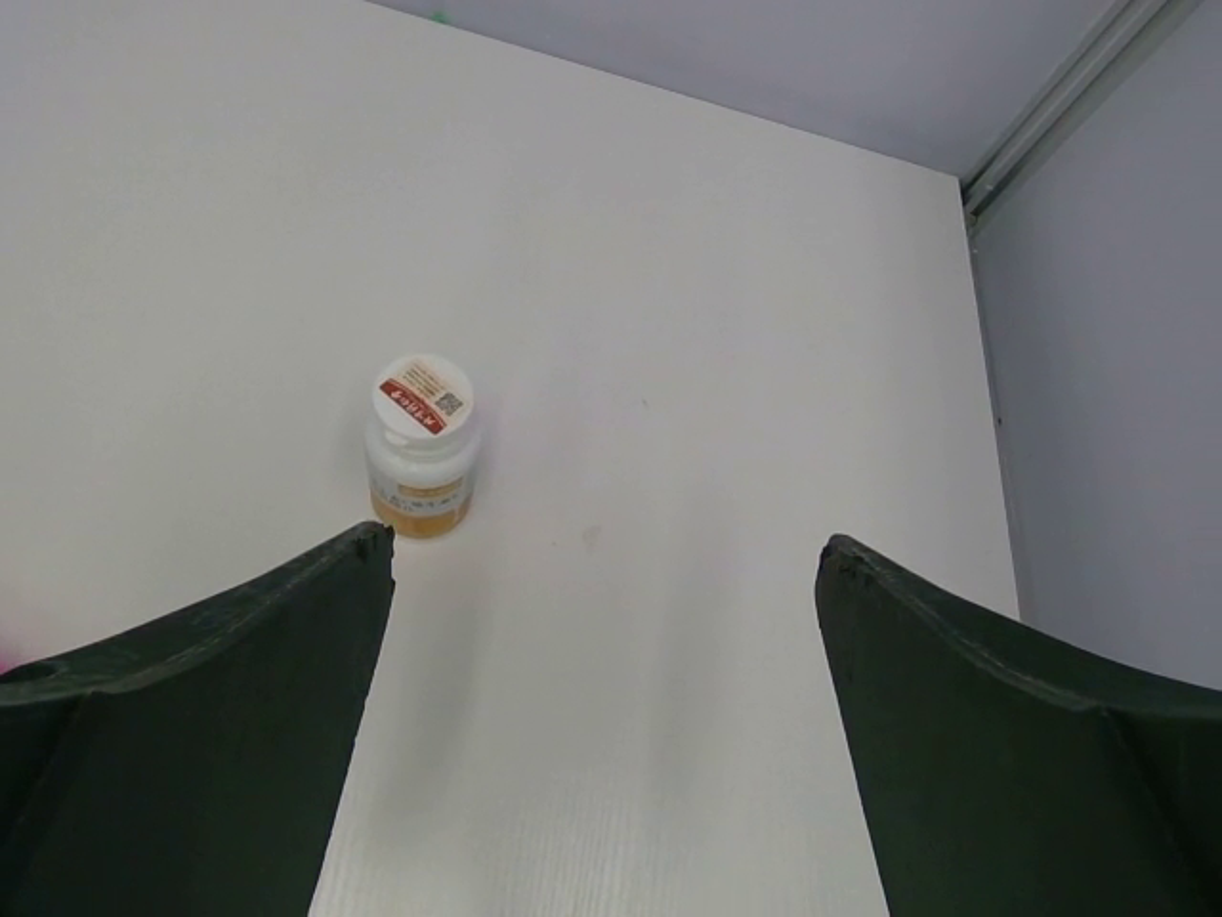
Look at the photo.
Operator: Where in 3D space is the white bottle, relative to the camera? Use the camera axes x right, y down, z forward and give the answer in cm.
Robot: (-7.2, -1.0, 28.3)
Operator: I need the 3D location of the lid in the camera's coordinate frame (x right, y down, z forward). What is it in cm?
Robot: (-7.4, -2.5, 29.0)
